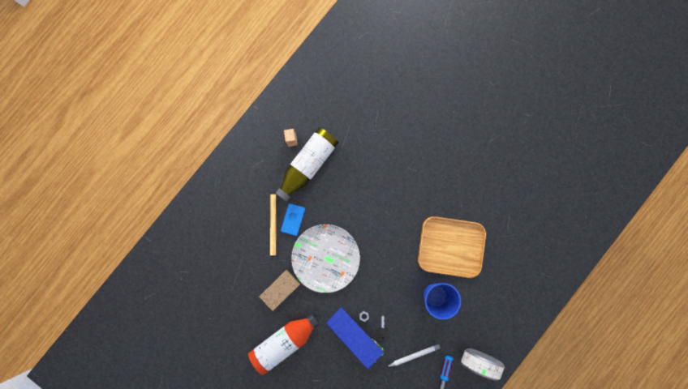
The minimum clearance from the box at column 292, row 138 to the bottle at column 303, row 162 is 0.7 inches.
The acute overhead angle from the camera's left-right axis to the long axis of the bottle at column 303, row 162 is 53°.
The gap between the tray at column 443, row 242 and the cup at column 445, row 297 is 0.9 inches.
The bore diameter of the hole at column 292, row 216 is 0.7 inches.
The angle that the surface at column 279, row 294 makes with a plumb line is 90°.
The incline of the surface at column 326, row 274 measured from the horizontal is 0°.
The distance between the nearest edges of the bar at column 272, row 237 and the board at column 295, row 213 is 0.4 inches.
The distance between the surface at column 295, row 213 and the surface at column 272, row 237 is 2.9 inches.
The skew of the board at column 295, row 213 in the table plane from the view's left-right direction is 74°.
